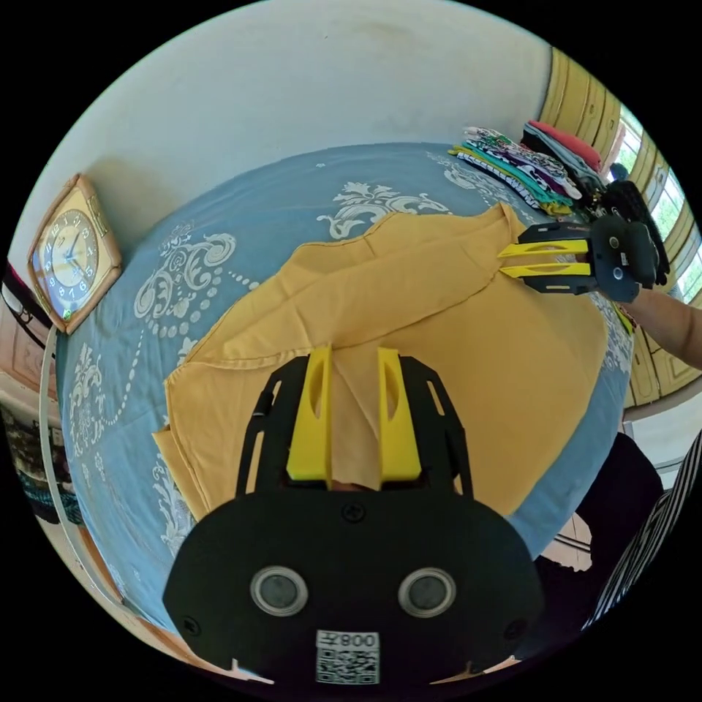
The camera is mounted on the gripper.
**Question:** How far apart, point to point, are the surface at (278,236) and the surface at (344,210)?
1: 18.4 centimeters
2: 8.2 centimeters
3: 27.5 centimeters
4: 12.3 centimeters
**Answer:** 4

**Question:** What depth would a depth sensor at the camera report for the surface at (278,236)?
1: 28.6 centimeters
2: 7.3 centimeters
3: 11.5 centimeters
4: 18.1 centimeters
**Answer:** 1

**Question:** I'm wondering how far the surface at (288,344) is from the surface at (260,232).
1: 14.8 centimeters
2: 57.2 centimeters
3: 23.2 centimeters
4: 36.4 centimeters
**Answer:** 3

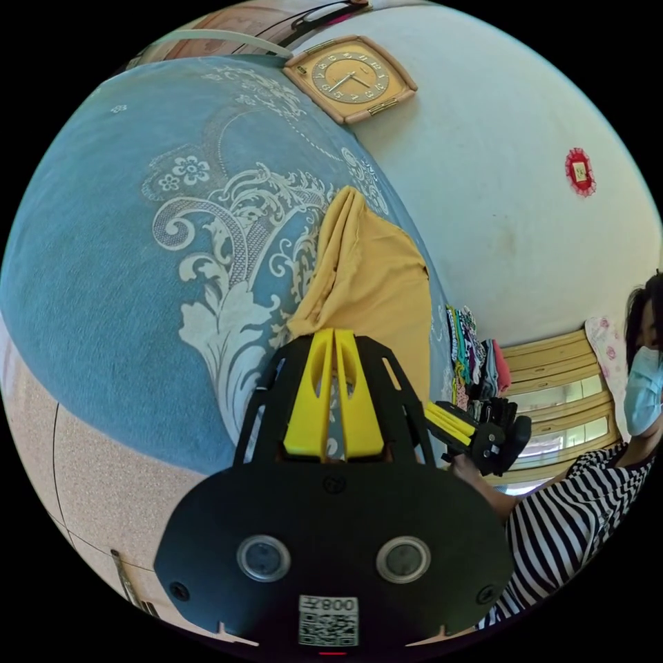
**Question:** How far apart, point to point, are the surface at (312,189) and the surface at (168,380)?
1: 29.2 centimeters
2: 63.9 centimeters
**Answer:** 1

**Question:** What depth would a depth sensor at the camera report for the surface at (411,210)?
1: 77.3 centimeters
2: 44.7 centimeters
**Answer:** 1

**Question:** I'm wondering how far the surface at (311,206) is from the surface at (492,322).
1: 82.4 centimeters
2: 167.0 centimeters
**Answer:** 2

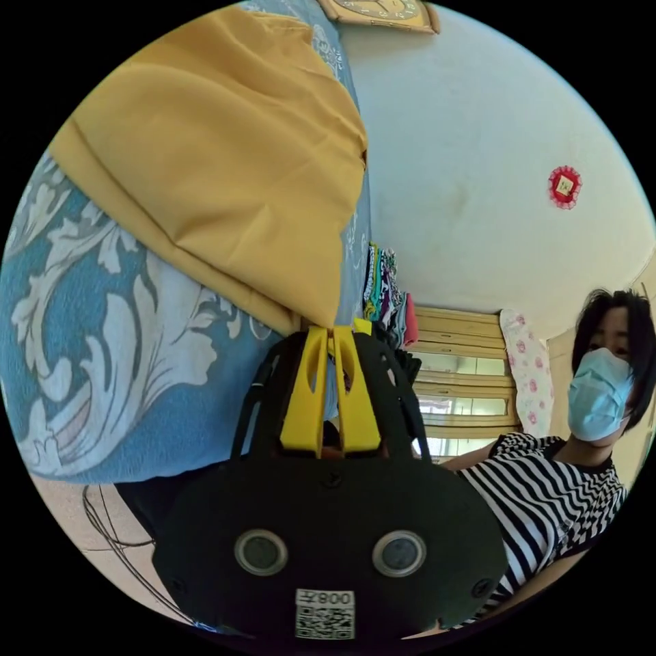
**Question:** How far apart, point to point, are the surface at (465,191) and the surface at (391,320)?
1: 46.4 centimeters
2: 92.5 centimeters
**Answer:** 2

**Question:** What depth would a depth sensor at the camera report for the surface at (453,350)?
1: 343.1 centimeters
2: 754.5 centimeters
3: 156.0 centimeters
**Answer:** 3

**Question:** I'm wondering how far the surface at (460,220) is from the surface at (459,363).
1: 127.8 centimeters
2: 60.4 centimeters
3: 270.7 centimeters
**Answer:** 1

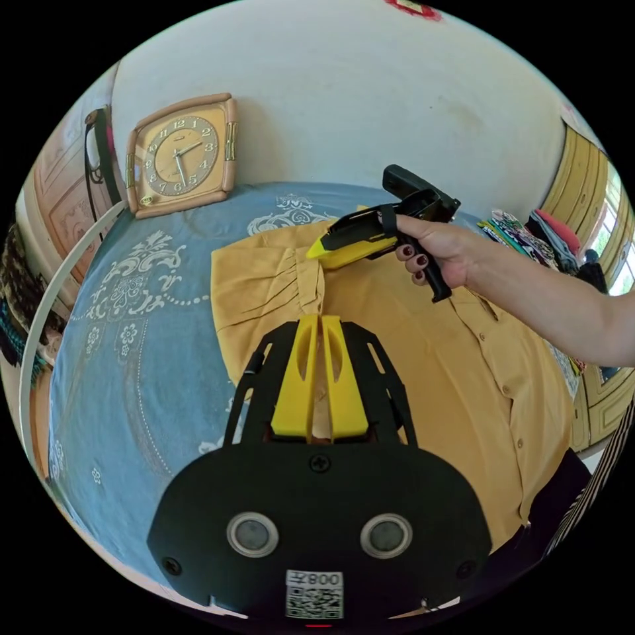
**Question:** How far apart, point to point, are the surface at (468,323) and the surface at (225,414)?
1: 21.0 centimeters
2: 40.2 centimeters
**Answer:** 2

**Question:** What depth would a depth sensor at the camera report for the surface at (468,323)?
1: 27.4 centimeters
2: 52.7 centimeters
**Answer:** 1

**Question:** I'm wondering how far the surface at (202,340) is from the surface at (225,389).
1: 3.7 centimeters
2: 0.9 centimeters
3: 7.4 centimeters
4: 1.9 centimeters
**Answer:** 3

